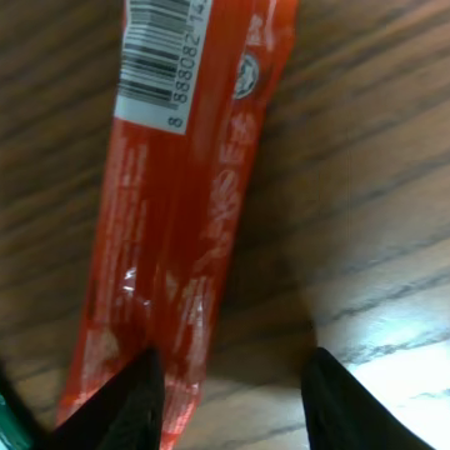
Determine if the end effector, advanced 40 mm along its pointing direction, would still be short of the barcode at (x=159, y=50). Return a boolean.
False
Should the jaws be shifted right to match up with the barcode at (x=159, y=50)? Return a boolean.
False
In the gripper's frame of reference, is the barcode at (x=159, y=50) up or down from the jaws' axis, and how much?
Up by 68 mm
